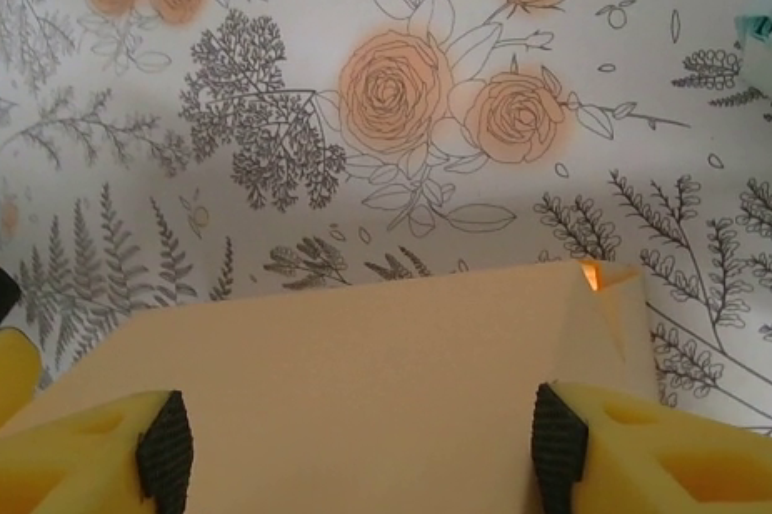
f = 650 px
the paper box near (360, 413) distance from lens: 128 mm
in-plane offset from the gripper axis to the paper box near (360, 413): 1 mm to the right, 26 mm down
